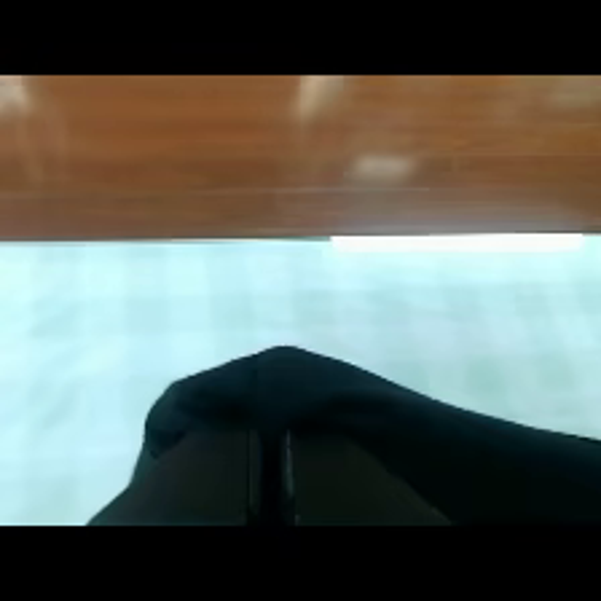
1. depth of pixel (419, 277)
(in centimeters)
64.2
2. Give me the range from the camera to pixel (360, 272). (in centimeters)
63.2
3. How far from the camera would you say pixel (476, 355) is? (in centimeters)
61.4
